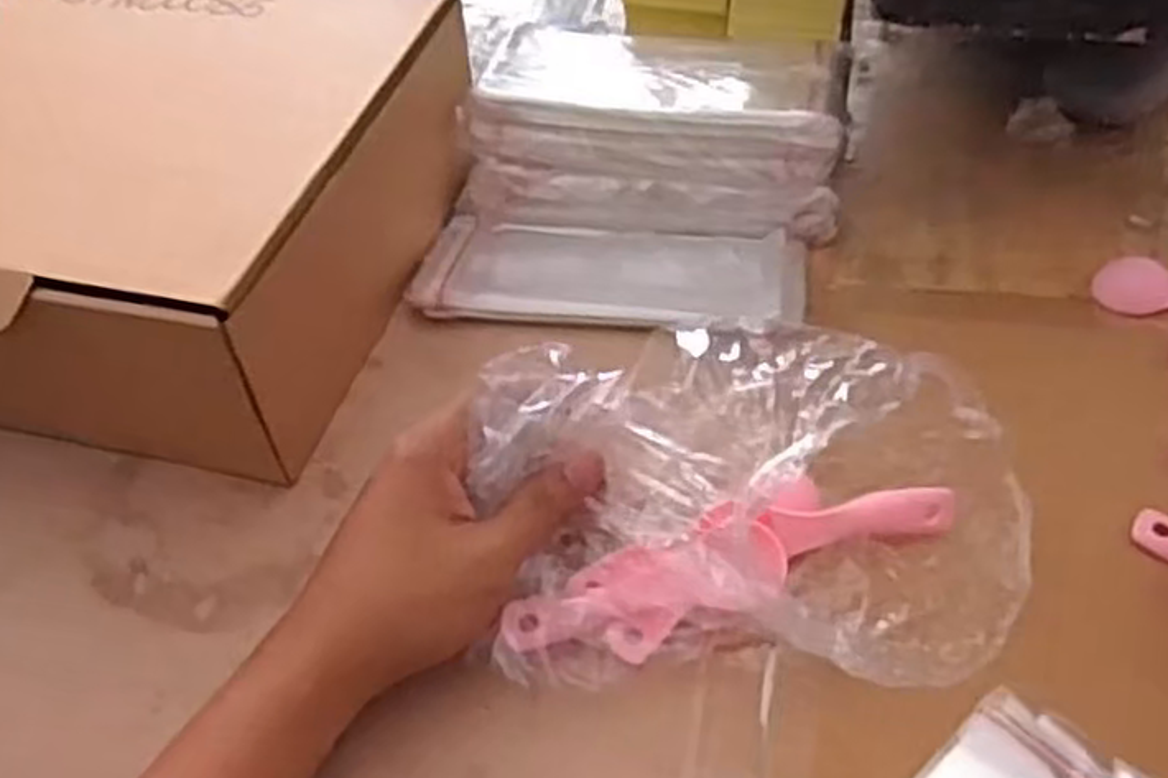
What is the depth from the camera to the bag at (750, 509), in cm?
43.5
